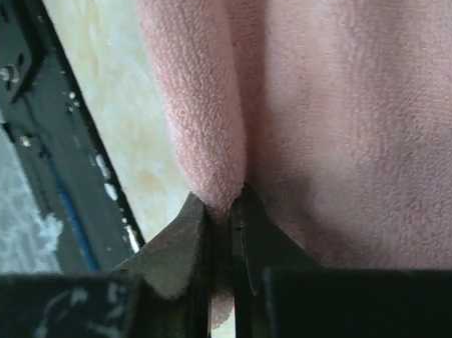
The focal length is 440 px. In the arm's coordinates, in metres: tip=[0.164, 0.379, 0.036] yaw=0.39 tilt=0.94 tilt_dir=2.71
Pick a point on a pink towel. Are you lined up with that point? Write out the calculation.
Pink towel: at (437, 88)
Going straight down, the gripper lands at: (239, 186)
Offset right in the image ≈ 0.062 m
Offset up in the image ≈ 0.041 m
Image right, in the arm's axes = (cos(yaw), sin(yaw)) = (cos(0.39), sin(0.39)) = (0.925, 0.380)
Image up, in the arm's axes = (-sin(yaw), cos(yaw)) = (-0.380, 0.925)
Move = offset right · image right + offset up · image up = 0.062 · (0.925, 0.380) + 0.041 · (-0.380, 0.925) = (0.042, 0.061) m
Target = tip + move = (0.164, 0.379) + (0.042, 0.061) = (0.206, 0.440) m
Length of the move = √(0.042² + 0.061²) = 0.074 m
Lined up (within 0.02 m)? 0.074 ≥ 0.02, so no
